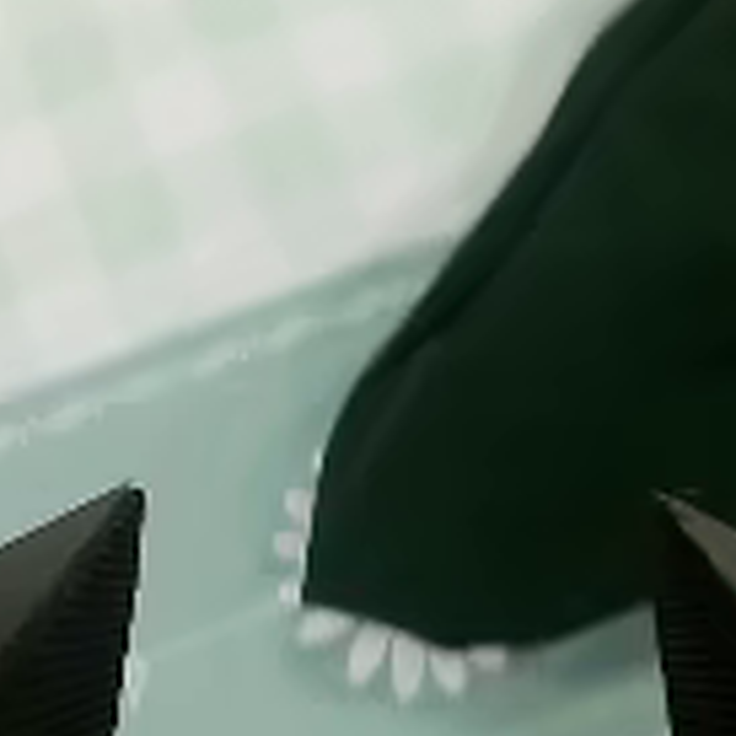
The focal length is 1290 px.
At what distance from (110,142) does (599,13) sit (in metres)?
0.23

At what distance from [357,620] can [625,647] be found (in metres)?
0.11

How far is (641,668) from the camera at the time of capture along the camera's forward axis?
1.769ft

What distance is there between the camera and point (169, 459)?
56.2 cm

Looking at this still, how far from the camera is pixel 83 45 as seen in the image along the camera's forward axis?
58.3 centimetres

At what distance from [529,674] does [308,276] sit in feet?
0.64

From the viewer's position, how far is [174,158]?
57.5cm

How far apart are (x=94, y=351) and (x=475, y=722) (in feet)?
0.75

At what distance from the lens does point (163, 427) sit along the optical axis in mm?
564

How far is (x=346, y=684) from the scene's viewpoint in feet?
1.80

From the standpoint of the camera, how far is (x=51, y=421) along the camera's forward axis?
22.33 inches

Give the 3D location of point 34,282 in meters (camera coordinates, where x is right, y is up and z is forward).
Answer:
(-0.147, 0.038, 0.573)

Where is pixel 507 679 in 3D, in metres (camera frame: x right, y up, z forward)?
(0.059, -0.131, 0.542)

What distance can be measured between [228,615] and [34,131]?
0.757 ft

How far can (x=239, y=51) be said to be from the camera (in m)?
0.58

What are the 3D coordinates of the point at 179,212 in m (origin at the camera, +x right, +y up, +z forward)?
(-0.083, 0.069, 0.572)

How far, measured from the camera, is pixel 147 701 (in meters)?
0.55
